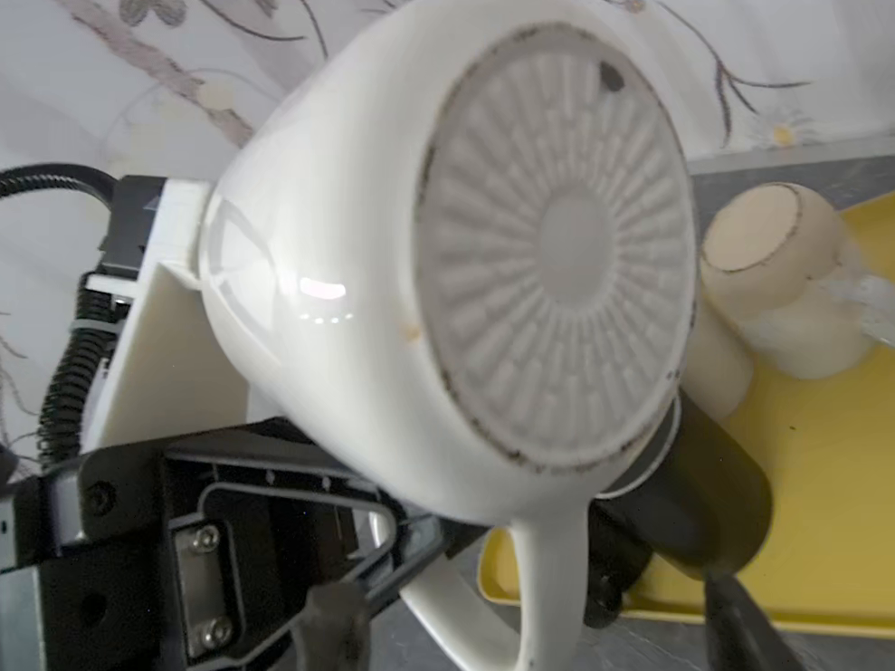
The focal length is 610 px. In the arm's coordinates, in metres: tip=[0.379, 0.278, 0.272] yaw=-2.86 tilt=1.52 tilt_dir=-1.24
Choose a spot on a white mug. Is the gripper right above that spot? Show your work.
White mug: pixel (443, 254)
Spot straight below the gripper: below the image
Offset right in the image ≈ 0.023 m
Offset up in the image ≈ 0.021 m
Image right, in the arm's axes = (cos(yaw), sin(yaw)) = (cos(-2.86), sin(-2.86)) = (-0.961, -0.278)
Image up, in the arm's axes = (-sin(yaw), cos(yaw)) = (0.278, -0.961)
Move = offset right × image right + offset up × image up = 0.023 × (-0.961, -0.278) + 0.021 × (0.278, -0.961) = (-0.016, -0.027) m
Target = tip + move = (0.379, 0.278) + (-0.016, -0.027) = (0.363, 0.251) m
Length of the move = √((-0.016)² + (-0.027)²) = 0.031 m
Lined up (within 0.02 m)? 0.031 ≥ 0.02, so no
